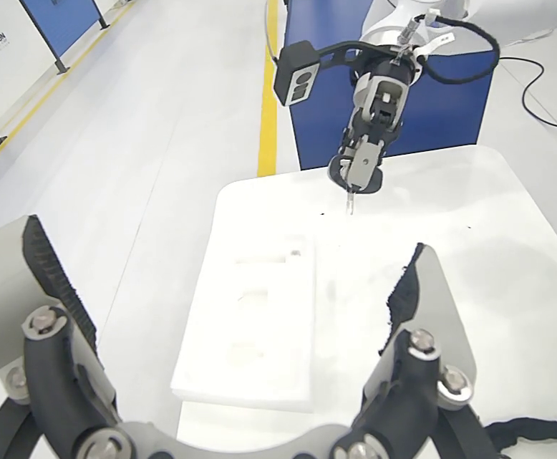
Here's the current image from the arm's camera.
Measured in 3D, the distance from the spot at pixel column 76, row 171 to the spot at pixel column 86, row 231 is 0.7 m.
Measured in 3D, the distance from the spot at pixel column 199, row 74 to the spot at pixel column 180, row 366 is 2.8 m.
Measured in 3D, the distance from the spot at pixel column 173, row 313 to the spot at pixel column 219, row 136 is 1.2 m.
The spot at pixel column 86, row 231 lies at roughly 1.7 m from the camera.
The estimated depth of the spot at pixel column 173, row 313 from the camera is 1.3 m.
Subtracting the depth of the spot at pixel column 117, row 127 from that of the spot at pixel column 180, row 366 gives -2.0 m.
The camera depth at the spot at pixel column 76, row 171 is 2.2 m.
